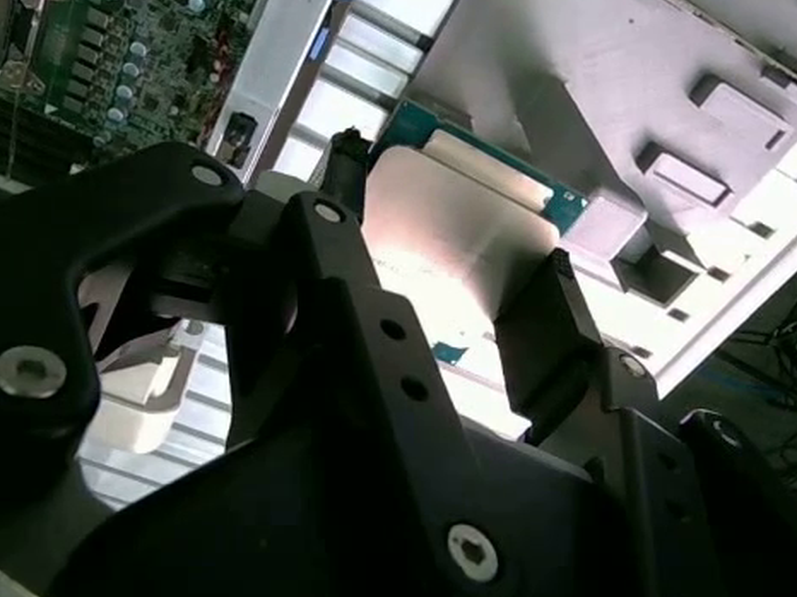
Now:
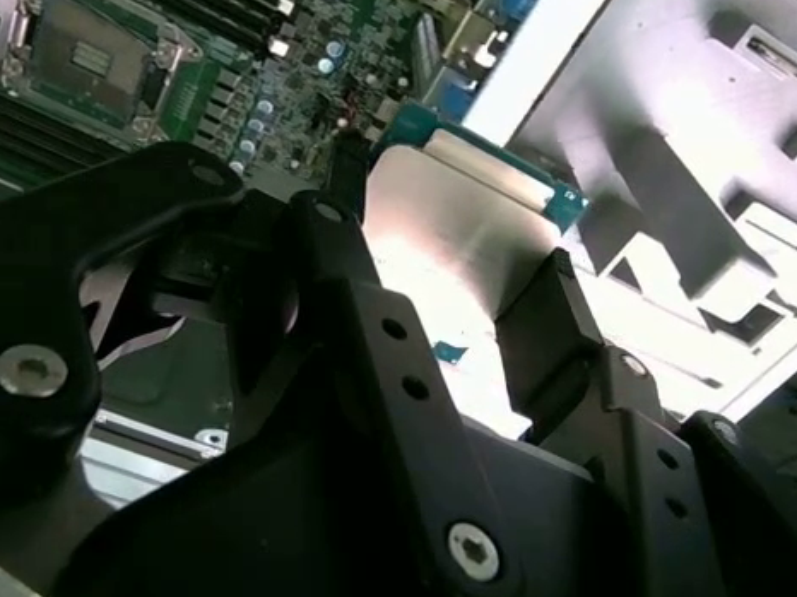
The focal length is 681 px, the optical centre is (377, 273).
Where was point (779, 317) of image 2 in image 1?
[692, 275]
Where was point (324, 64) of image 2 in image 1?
[194, 1]
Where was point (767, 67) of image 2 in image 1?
[664, 6]
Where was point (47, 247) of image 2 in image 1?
on the gripper
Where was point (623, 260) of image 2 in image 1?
hidden
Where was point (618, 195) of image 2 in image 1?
[522, 147]
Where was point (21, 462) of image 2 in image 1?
on the gripper
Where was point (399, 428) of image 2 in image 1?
on the gripper
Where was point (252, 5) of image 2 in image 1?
out of view
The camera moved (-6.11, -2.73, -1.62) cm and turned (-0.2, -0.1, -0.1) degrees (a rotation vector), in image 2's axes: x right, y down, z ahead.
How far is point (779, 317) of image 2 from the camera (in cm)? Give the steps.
Same point in image 1: (692, 275)
Lens distortion: small
With the camera's turn undone = (692, 275) rotated by (0.2, 0.1, 0.1) degrees = (693, 273)
Parallax in x = 693 − 779 = -86 px
Pixels from centre = 693 − 377 = 316 px
Depth = (focal length × move right − pixels from centre × move ahead) / parallax = (681 × (-6.11) − 316 × (-1.62)) / (-86) = (-4160.91 − (-511.92)) / (-86) = -3648.99 / (-86) = 42.4 cm
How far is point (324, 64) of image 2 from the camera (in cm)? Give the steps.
Same point in image 1: (194, 1)
Lens distortion: small
With the camera's turn undone = (194, 1) rotated by (0.2, 0.1, 0.1) degrees = (195, -2)
Parallax in x = 195 − 324 = -129 px
Pixels from centre = 195 − 377 = -182 px
Depth = (focal length × move right − pixels from centre × move ahead) / parallax = (681 × (-6.11) − (-182) × (-1.62)) / (-129) = (-4160.91 − 294.84) / (-129) = -4455.75 / (-129) = 34.5 cm
